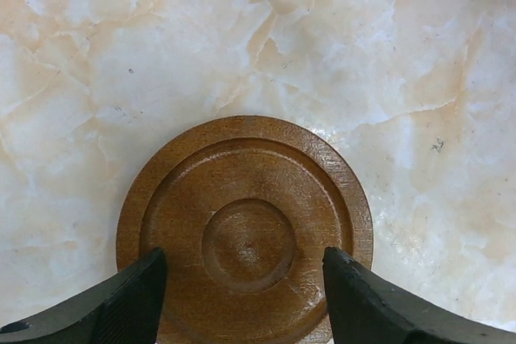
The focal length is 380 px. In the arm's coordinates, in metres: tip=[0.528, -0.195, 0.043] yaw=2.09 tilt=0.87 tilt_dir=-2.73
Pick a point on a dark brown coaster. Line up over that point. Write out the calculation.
Dark brown coaster: pixel (247, 197)
Going straight down, the gripper lands at: (240, 253)
Error right in the picture ≈ 0.003 m
Error up in the picture ≈ 0.024 m
Picture right, in the arm's axes = (cos(yaw), sin(yaw)) = (cos(2.09), sin(2.09)) = (-0.496, 0.868)
Picture up, in the arm's axes = (-sin(yaw), cos(yaw)) = (-0.868, -0.496)
Move = error right * picture right + error up * picture up = 0.003 * (-0.496, 0.868) + 0.024 * (-0.868, -0.496) = (-0.022, -0.009) m
Target = tip + move = (0.528, -0.195) + (-0.022, -0.009) = (0.506, -0.204) m
Length of the move = sqrt((-0.022)^2 + (-0.009)^2) = 0.024 m
Lined up already (within 0.02 m)? 0.024 >= 0.02, so no
